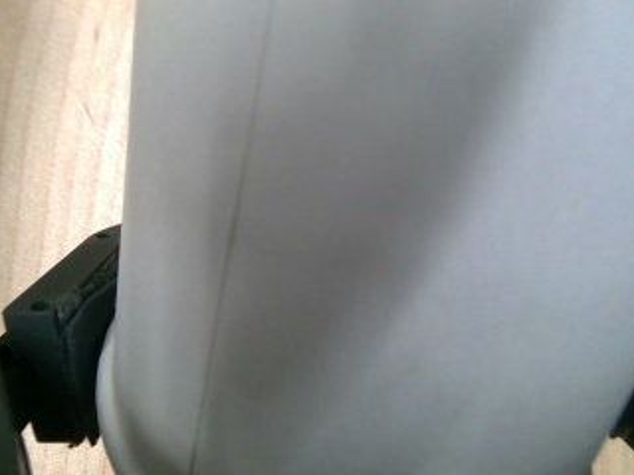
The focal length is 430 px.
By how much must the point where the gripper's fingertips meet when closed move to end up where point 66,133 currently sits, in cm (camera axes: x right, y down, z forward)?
(-7.9, -3.9, 1.2)

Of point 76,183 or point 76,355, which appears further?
point 76,183

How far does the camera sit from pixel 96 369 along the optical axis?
0.191 feet

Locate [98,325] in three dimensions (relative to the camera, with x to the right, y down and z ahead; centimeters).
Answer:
(-3.2, 1.3, 6.0)

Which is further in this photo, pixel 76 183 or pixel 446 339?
pixel 76 183

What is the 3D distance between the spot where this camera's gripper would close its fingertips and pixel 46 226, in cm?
8.4

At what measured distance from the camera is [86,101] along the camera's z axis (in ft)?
0.42

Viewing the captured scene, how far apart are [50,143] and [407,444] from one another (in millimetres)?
132

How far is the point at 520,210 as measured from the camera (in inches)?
1.41

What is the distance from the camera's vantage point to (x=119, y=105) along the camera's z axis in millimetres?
130

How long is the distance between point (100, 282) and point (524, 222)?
56 millimetres

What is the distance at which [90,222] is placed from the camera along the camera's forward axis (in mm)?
126

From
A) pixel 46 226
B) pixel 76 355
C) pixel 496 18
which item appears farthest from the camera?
pixel 46 226

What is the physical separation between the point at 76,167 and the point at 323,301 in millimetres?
119

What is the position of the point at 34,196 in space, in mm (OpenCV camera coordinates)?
(-85, -12, 123)

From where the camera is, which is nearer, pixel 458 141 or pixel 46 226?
pixel 458 141

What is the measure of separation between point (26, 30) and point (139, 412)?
0.14m

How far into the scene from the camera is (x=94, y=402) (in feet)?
0.19

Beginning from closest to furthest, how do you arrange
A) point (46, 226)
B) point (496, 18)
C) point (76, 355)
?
point (496, 18)
point (76, 355)
point (46, 226)

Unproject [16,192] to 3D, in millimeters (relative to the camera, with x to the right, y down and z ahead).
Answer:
(-90, -13, 122)

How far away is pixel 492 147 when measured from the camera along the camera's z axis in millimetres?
34

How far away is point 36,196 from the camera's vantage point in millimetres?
123

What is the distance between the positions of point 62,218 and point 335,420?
0.383 feet

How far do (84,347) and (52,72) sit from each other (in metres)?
0.11

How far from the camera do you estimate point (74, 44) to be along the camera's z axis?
129mm
